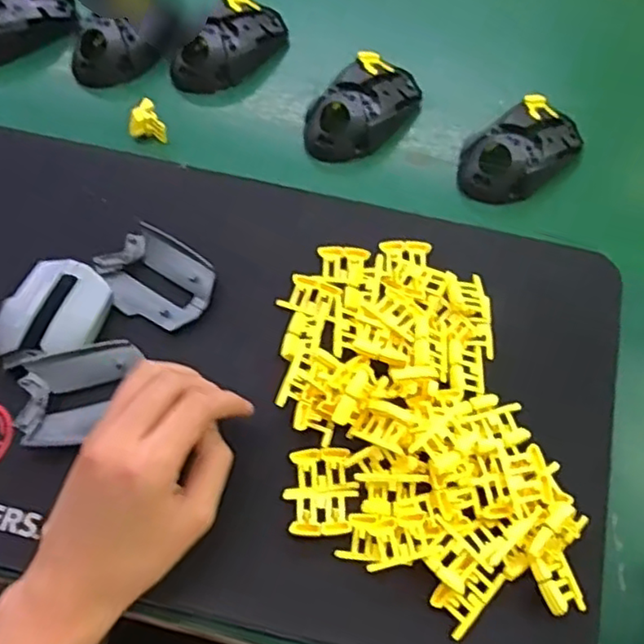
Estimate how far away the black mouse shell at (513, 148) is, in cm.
50.5
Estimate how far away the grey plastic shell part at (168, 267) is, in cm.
43.5
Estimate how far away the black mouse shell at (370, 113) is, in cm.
52.3
